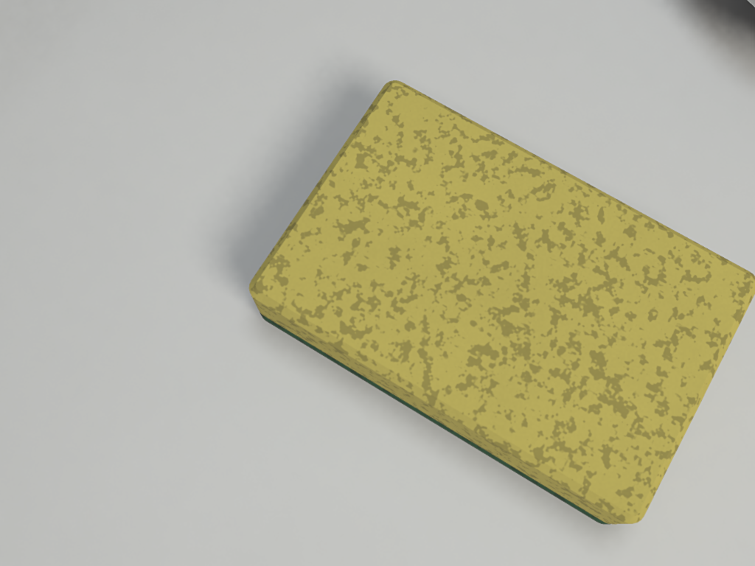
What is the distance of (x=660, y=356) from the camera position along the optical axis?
8.35 inches

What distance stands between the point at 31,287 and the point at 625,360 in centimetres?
16.8

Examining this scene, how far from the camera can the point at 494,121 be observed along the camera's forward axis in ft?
0.854

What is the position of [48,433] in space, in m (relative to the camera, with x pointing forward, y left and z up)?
(0.232, 0.091, -0.042)

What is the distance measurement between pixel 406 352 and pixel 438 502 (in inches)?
1.81

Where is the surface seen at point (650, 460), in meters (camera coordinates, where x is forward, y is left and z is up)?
(0.205, -0.067, -0.043)

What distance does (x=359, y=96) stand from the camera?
262 millimetres

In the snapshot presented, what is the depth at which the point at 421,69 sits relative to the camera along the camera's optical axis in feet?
0.870

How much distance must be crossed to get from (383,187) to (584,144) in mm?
73

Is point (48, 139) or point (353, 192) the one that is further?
point (48, 139)

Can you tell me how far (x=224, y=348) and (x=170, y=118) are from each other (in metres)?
0.076

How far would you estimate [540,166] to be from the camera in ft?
0.743

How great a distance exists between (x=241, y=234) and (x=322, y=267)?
0.138 feet

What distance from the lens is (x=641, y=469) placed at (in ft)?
0.670

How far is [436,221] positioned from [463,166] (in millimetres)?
18

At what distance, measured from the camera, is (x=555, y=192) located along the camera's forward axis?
0.224 meters

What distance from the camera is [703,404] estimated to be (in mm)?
236

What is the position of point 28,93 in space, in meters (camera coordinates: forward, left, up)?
(0.262, 0.109, 0.059)

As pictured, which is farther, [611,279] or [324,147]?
[324,147]

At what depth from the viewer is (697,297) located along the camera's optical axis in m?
0.217
